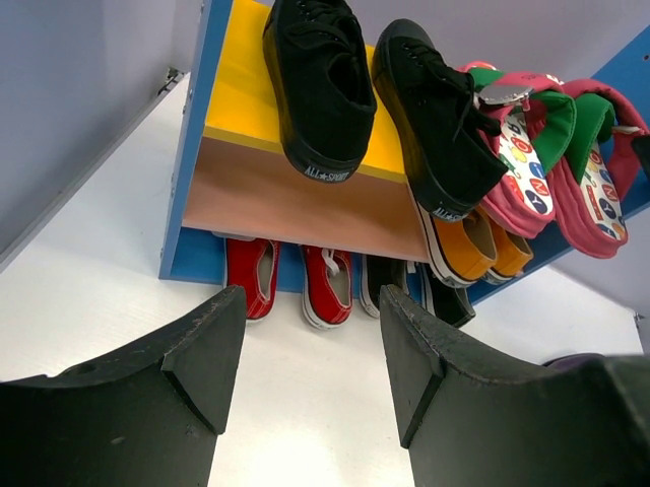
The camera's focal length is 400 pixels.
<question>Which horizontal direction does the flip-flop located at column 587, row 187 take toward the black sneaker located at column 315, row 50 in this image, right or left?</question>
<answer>Left.</answer>
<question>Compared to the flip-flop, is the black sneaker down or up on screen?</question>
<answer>Up.</answer>
